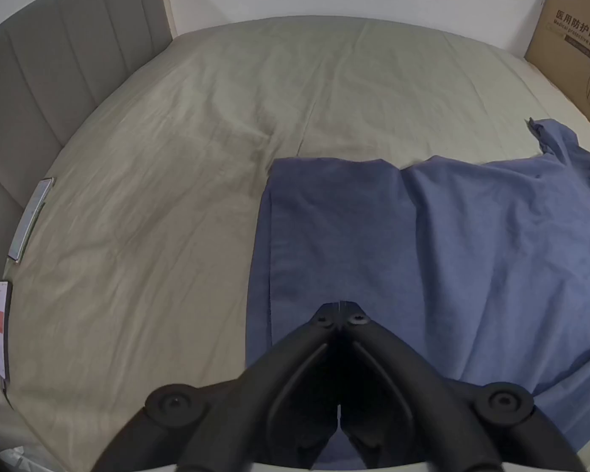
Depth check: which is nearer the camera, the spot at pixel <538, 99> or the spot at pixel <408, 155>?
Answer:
Out of the spot at pixel <538, 99> and the spot at pixel <408, 155>, closest to the camera is the spot at pixel <408, 155>.
